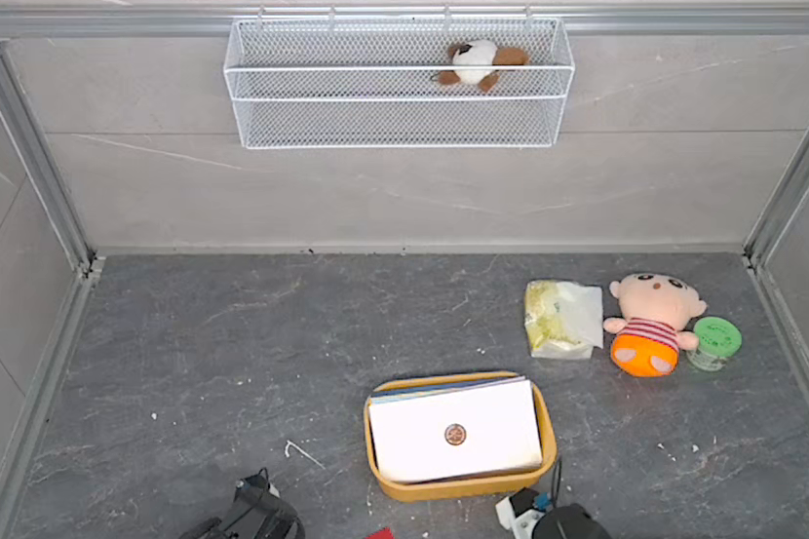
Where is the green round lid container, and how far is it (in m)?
(719, 339), 1.049 m
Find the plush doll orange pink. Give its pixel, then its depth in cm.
(649, 335), 104.3 cm
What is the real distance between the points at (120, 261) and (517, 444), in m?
0.74
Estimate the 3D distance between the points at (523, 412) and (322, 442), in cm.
28.2
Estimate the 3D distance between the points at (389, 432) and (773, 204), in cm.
76.0
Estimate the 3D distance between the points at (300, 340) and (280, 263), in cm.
17.2
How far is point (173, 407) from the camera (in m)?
1.03
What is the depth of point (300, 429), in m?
1.01
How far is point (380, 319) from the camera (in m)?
1.14
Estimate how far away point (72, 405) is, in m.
1.04
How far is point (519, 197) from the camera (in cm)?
117.4
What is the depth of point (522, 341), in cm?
110.5
